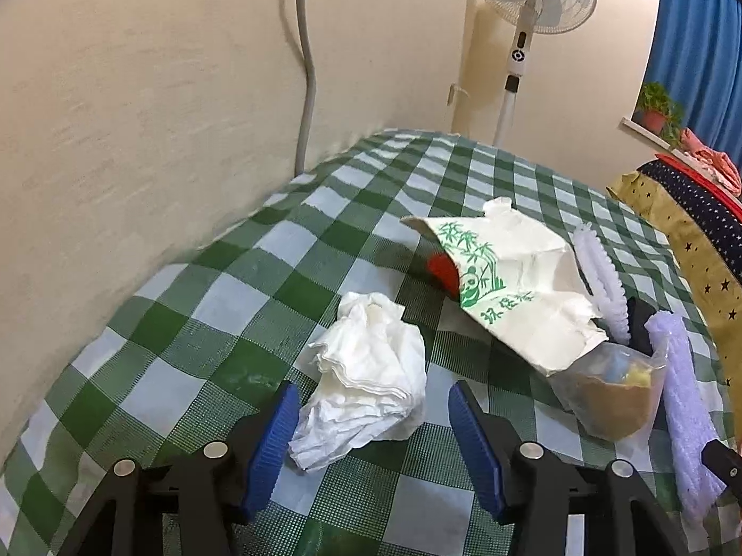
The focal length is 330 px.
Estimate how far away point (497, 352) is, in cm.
16.9
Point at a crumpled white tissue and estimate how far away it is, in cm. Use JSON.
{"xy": [369, 377], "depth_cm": 12.1}
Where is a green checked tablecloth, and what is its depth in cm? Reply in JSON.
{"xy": [214, 297], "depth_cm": 14.9}
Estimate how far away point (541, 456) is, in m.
0.071
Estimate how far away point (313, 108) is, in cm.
27.8
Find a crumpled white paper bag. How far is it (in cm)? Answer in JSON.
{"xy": [512, 287], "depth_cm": 15.7}
